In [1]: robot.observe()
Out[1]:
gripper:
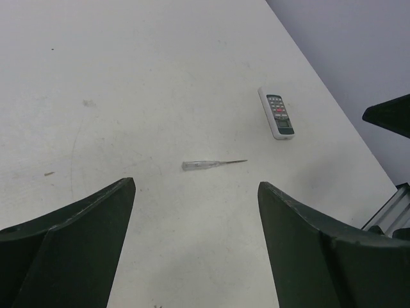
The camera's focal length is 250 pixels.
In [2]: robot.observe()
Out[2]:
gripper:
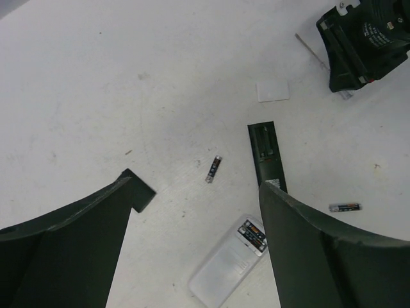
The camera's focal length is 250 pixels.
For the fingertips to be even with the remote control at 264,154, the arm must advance 157 millimeters.
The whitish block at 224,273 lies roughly 259 millimeters from the fingertips.
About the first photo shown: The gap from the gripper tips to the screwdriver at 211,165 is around 306 millimeters.
